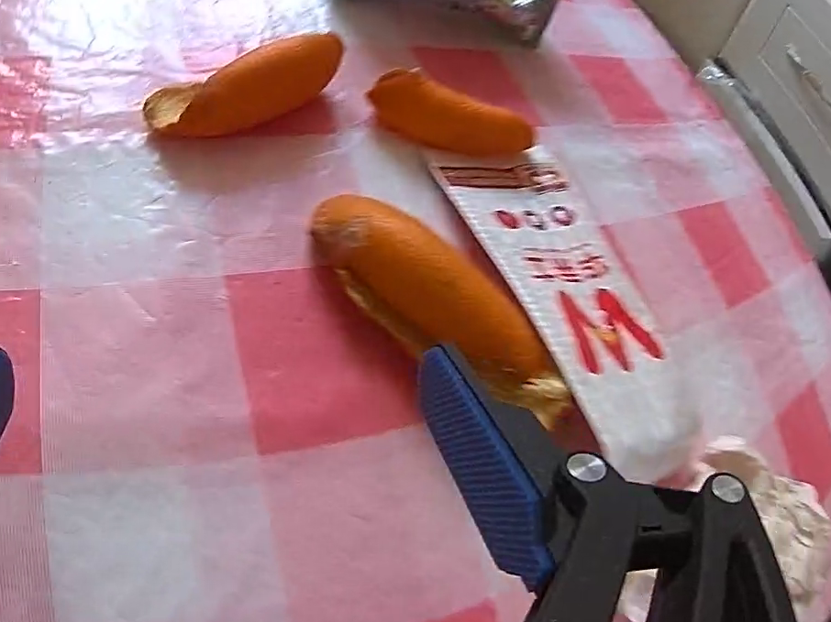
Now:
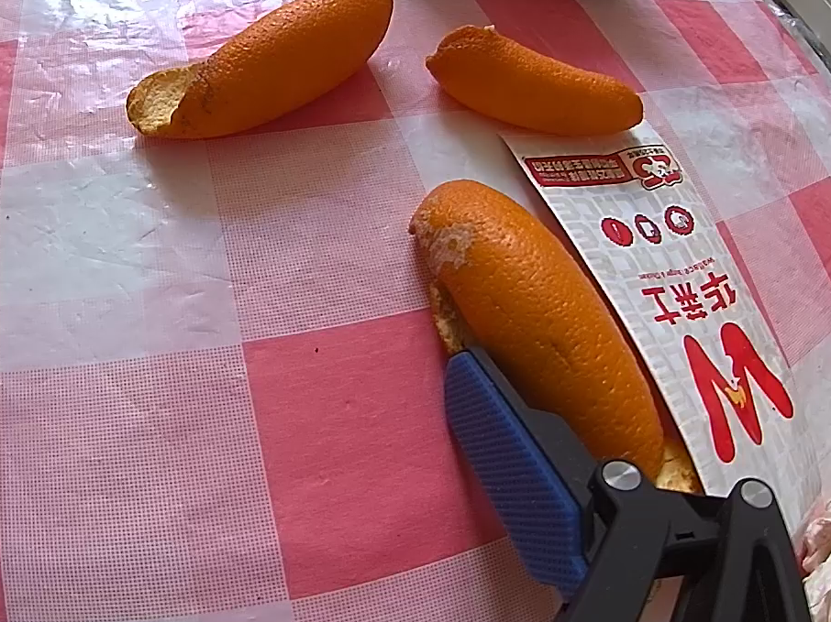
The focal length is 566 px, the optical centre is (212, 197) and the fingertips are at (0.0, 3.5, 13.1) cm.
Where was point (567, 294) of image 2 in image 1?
[455, 260]
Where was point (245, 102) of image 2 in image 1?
[230, 114]
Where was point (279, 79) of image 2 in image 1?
[255, 100]
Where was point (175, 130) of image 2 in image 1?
[178, 129]
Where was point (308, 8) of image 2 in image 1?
[278, 50]
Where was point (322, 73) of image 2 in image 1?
[287, 98]
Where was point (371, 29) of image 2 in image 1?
[325, 69]
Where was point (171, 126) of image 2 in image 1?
[176, 127]
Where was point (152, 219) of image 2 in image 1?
[160, 190]
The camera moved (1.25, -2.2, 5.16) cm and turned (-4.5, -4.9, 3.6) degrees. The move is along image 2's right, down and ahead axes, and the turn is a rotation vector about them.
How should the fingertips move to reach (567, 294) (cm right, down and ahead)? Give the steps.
Match in image 1: (455, 260)
Lens distortion: too large to triangulate
Depth ~ 9.6 cm
Right of the camera ~ 7.1 cm
Down from the camera ~ 2.0 cm
Offset = (right, down, depth) - fingertips = (7.1, 2.0, 9.6) - (0.0, 3.5, 13.1) = (7.1, -1.5, -3.5) cm
Is that point where the fingertips would close? no
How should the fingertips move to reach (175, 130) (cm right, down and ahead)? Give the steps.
Match in image 1: (178, 129)
Lens distortion: small
With the camera's turn undone = (178, 129) rotated by (4.5, 4.9, -3.6) degrees = (221, 84)
Disparity in x = 221 - 175 = 46 px
Pixels from centre = 221 - 212 = 9 px
Depth = (focal length * move right - pixels from centre * move ahead) / disparity = (566 * 1.25 - 9 * 5.16) / 46 = (707.5 - 46.44) / 46 = 661.06 / 46 = 14.4 cm
Right of the camera = (x - centre x) * depth / focal length = (175 - 212) * 14.4 / 566 = -0.9 cm
Down from the camera = (y - centre y) * depth / focal length = (130 - 197) * 14.4 / 566 = -1.7 cm
Offset = (right, down, depth) - fingertips = (-0.9, -1.7, 14.4) - (0.0, 3.5, 13.1) = (-0.9, -5.2, 1.3) cm
Is that point where the fingertips would close? no
